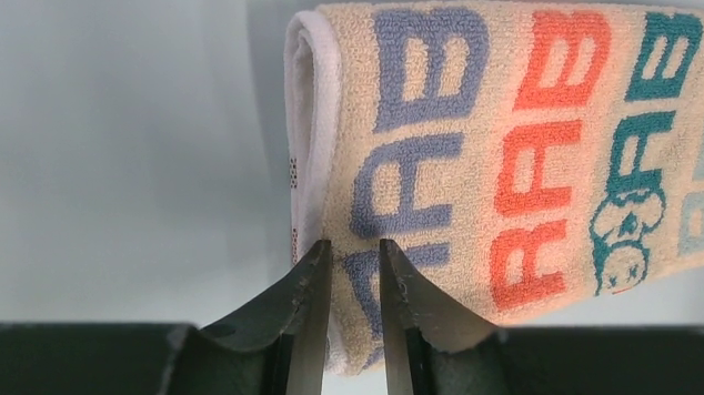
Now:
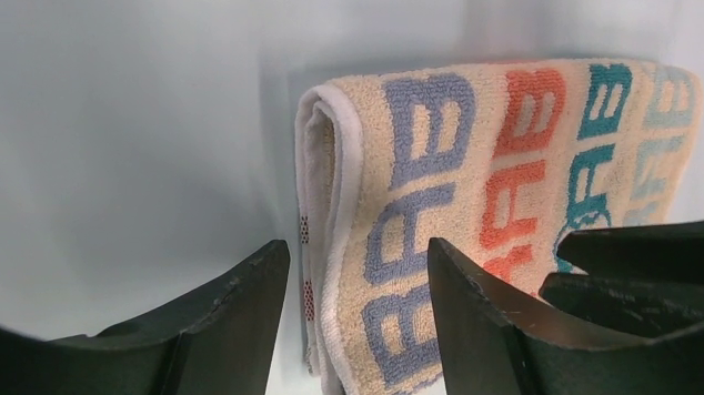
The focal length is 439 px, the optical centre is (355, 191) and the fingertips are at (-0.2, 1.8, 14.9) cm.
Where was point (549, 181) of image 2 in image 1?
[585, 146]
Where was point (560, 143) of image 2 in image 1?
[601, 102]
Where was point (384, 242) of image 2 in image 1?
[375, 190]
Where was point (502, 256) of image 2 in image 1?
[526, 228]
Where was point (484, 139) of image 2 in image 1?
[500, 86]
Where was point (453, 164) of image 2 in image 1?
[459, 112]
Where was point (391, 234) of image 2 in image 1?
[384, 183]
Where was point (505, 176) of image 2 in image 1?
[529, 134]
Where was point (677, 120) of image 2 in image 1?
out of view
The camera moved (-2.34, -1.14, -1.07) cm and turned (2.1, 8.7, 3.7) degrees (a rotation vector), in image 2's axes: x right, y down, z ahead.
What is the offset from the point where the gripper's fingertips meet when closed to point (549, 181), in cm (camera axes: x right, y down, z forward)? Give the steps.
In image 1: (585, 146)
Lens distortion: small
With the camera's turn undone = (585, 146) rotated by (-2.1, -8.7, -3.7) degrees = (503, 153)
Disparity in x = 503 - 549 = -46 px
Pixels from centre = 503 - 355 = 148 px
Depth = (focal length * move right - pixels from centre * move ahead) / disparity = (439 * (-2.34) - 148 * (-1.07)) / (-46) = (-1027.26 - (-158.36)) / (-46) = -868.9 / (-46) = 18.9 cm
Right of the camera = (x - centre x) * depth / focal length = (549 - 355) * 18.9 / 439 = 8.4 cm
Down from the camera = (y - centre y) * depth / focal length = (181 - 191) * 18.9 / 439 = -0.4 cm
From the fingertips = (right, down, depth) - fingertips = (8.4, -0.4, 18.9) - (-0.2, 1.8, 14.9) = (8.6, -2.2, 4.0) cm
Between the fingers? no
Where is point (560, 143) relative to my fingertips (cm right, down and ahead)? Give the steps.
In image 1: (601, 102)
Lens distortion: small
With the camera's turn undone = (601, 102) rotated by (-2.1, -8.7, -3.7) degrees = (513, 112)
Disparity in x = 513 - 560 = -47 px
Pixels from centre = 513 - 355 = 158 px
Depth = (focal length * move right - pixels from centre * move ahead) / disparity = (439 * (-2.34) - 158 * (-1.07)) / (-47) = (-1027.26 - (-169.06)) / (-47) = -858.2 / (-47) = 18.3 cm
Right of the camera = (x - centre x) * depth / focal length = (560 - 355) * 18.3 / 439 = 8.5 cm
Down from the camera = (y - centre y) * depth / focal length = (143 - 191) * 18.3 / 439 = -2.0 cm
From the fingertips = (right, down, depth) - fingertips = (8.5, -2.0, 18.3) - (-0.2, 1.8, 14.9) = (8.7, -3.8, 3.4) cm
Between the fingers? no
